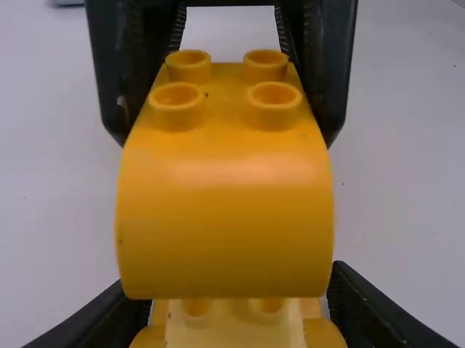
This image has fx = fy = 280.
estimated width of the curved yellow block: 0.032 m
